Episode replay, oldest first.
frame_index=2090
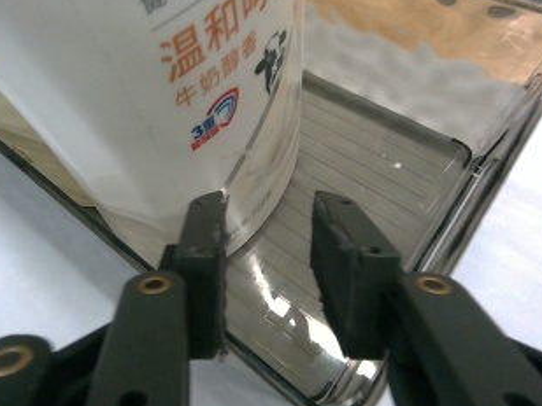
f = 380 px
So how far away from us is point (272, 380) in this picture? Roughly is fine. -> 15 cm
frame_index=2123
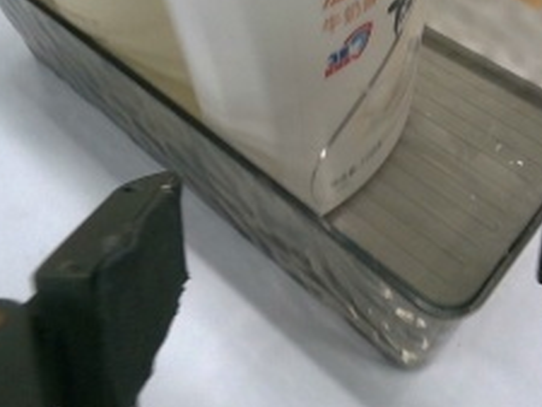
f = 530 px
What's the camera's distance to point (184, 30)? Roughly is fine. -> 13 cm
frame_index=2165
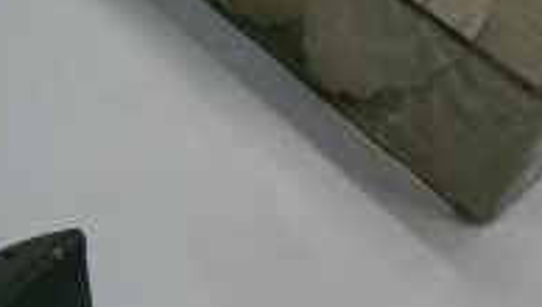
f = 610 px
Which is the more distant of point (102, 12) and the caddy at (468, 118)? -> point (102, 12)
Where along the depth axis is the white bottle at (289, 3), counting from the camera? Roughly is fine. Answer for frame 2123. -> 12 cm
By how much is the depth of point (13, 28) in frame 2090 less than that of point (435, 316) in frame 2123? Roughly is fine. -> 6 cm
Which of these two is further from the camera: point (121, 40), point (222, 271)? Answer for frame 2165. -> point (121, 40)
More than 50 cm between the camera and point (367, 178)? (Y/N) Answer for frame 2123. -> N
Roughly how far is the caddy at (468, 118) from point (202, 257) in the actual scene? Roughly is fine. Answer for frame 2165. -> 11 cm
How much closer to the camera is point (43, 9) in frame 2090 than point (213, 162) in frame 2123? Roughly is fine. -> 12 cm
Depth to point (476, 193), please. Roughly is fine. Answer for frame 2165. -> 21 cm
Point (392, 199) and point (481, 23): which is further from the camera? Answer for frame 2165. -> point (481, 23)
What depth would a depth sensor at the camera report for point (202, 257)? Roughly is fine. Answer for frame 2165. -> 22 cm
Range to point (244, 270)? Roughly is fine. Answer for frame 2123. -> 22 cm
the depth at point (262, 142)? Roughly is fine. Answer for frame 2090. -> 13 cm
